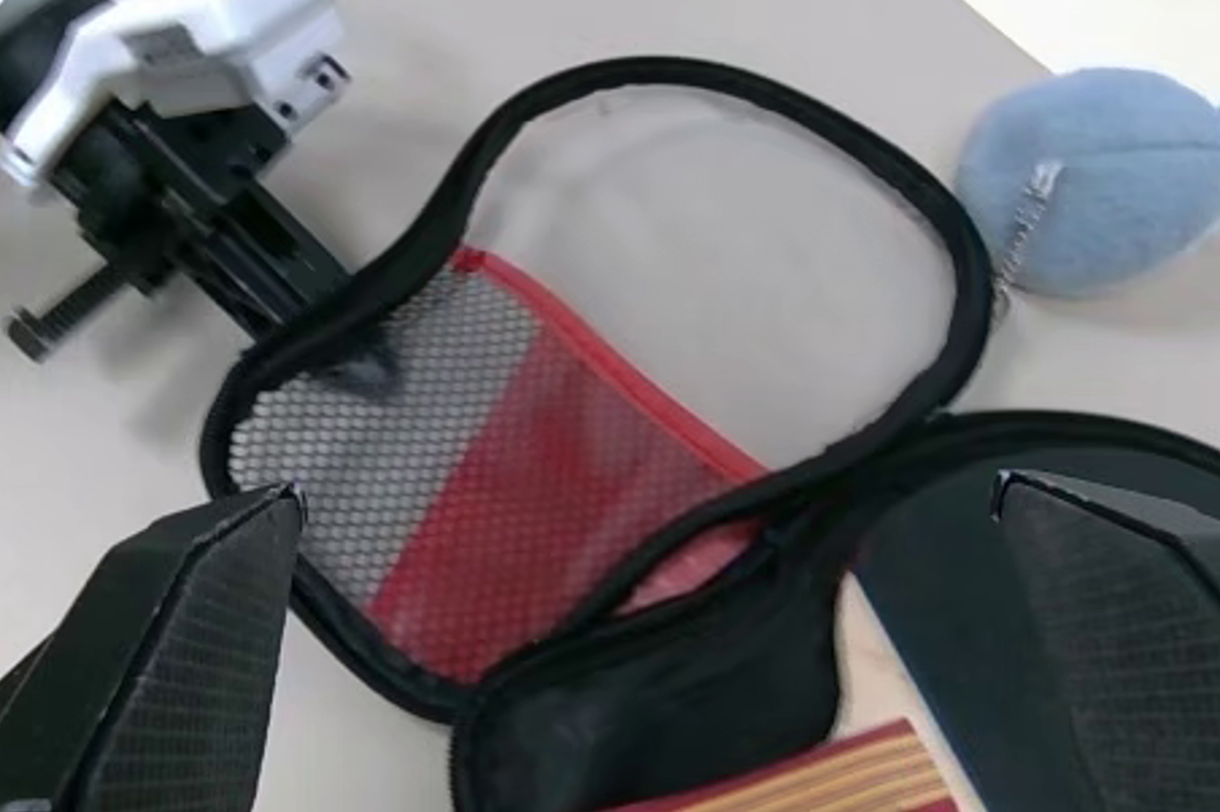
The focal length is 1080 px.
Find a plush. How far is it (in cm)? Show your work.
Position in the image: (1094, 174)
Endpoints: (1077, 71), (1170, 257)
Size in pixels = sqrt((1170 - 1077)^2 + (257 - 71)^2) = 208 px
True size: about 7.1 cm
Distance from the camera = focal length * true size / size in pixels = 1080 * 7.1 / 208 = 36.9 cm
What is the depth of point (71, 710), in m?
0.065
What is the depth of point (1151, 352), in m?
0.385
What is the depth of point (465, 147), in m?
0.376
